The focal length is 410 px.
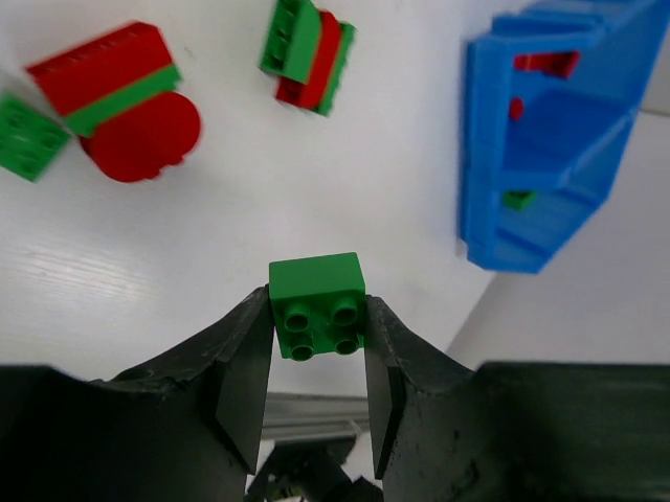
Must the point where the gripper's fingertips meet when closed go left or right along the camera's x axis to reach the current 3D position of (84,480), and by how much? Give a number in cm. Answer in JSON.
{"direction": "left", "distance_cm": 2.0}

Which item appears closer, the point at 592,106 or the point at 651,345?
the point at 592,106

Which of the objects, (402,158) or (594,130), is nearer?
(402,158)

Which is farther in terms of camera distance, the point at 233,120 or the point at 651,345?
the point at 651,345

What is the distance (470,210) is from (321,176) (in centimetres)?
24.7

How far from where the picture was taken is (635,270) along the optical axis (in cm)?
68.0

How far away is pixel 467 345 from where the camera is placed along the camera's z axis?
80.1 centimetres

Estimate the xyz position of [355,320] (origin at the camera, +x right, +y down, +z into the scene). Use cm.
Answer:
(0.7, 2.2, 13.9)

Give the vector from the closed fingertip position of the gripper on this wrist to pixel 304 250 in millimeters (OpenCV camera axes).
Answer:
(-24, -21, 246)

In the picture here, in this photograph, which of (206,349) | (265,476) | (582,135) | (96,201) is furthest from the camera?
(265,476)

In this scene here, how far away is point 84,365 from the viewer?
298mm

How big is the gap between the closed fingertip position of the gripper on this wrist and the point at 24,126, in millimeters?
171

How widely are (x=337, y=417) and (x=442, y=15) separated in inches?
20.93

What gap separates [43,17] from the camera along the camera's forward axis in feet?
0.653

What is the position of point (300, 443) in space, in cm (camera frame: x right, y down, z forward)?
(-4.6, 25.4, 54.9)

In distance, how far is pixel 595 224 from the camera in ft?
2.415

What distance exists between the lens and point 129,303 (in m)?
0.299

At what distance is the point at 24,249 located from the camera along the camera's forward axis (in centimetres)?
23.9

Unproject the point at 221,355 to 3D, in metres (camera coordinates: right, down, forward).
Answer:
(-0.024, 0.021, 0.086)

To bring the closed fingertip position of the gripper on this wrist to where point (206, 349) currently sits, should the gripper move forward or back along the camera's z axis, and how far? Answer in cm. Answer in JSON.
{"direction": "back", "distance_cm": 6.0}

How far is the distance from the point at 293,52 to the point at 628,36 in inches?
17.74

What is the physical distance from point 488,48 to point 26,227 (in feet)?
1.304

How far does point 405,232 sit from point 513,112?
212 mm

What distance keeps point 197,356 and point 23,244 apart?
0.218 m

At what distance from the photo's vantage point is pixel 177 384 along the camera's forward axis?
0.210 ft

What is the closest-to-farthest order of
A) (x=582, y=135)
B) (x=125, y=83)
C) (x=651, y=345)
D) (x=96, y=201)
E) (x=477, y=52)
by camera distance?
(x=125, y=83) < (x=96, y=201) < (x=477, y=52) < (x=582, y=135) < (x=651, y=345)

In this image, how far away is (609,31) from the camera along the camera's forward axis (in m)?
0.362
